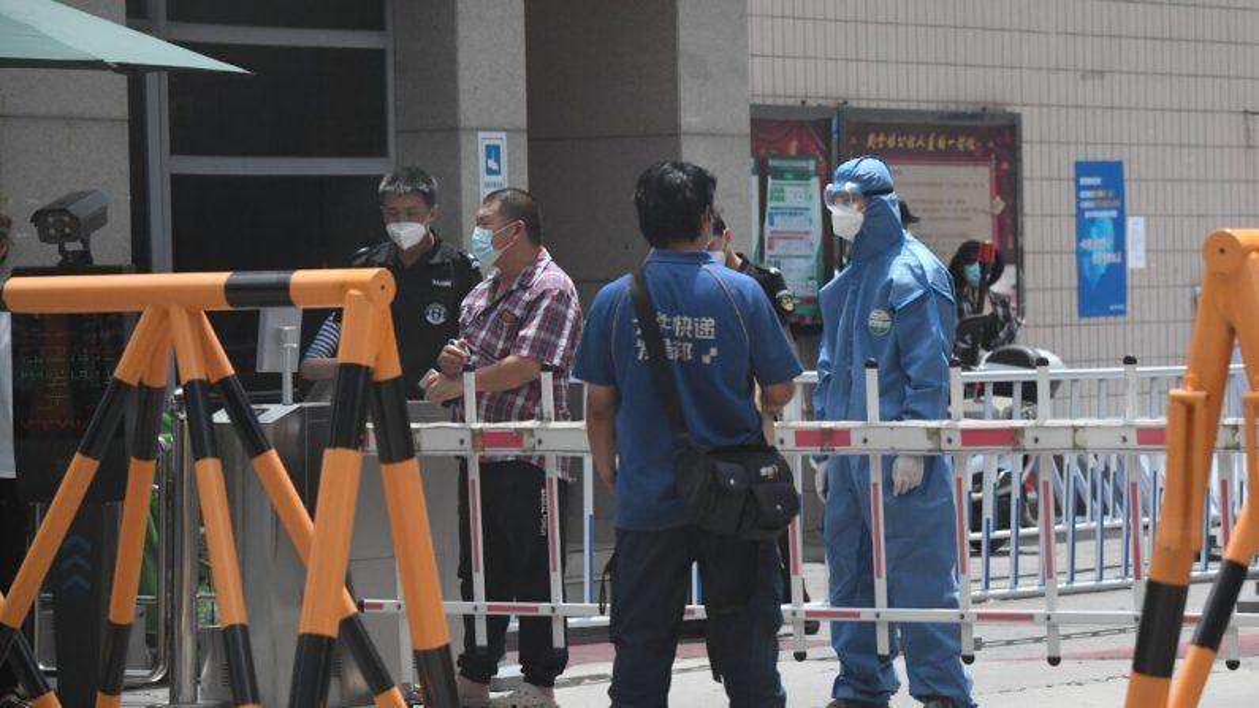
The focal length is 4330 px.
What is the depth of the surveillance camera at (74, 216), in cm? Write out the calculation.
Edge pixels: (37, 236), (109, 203)
Physical size ~ 31.3 cm
Size in pixels = sqrt((109 - 37)**2 + (236 - 203)**2) = 79 px
Depth = focal length * physical size / size in pixels = 4330 * 31.3 / 79 = 1715.6 cm
